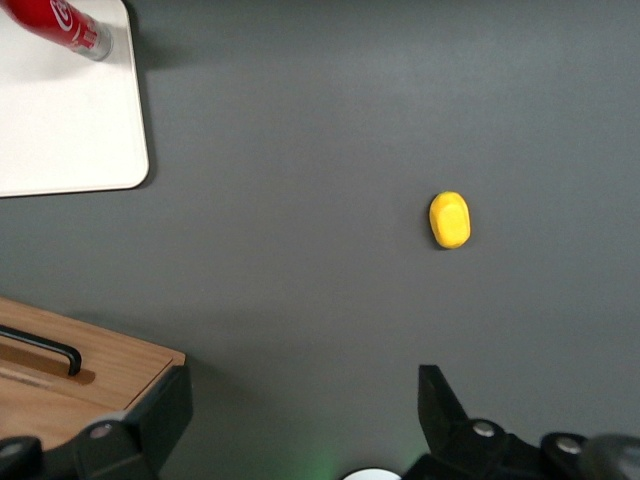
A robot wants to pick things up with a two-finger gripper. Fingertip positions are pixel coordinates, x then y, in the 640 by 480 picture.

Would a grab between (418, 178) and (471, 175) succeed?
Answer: No

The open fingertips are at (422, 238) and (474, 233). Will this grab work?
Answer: Yes

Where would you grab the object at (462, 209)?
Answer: [[422, 224], [471, 214]]

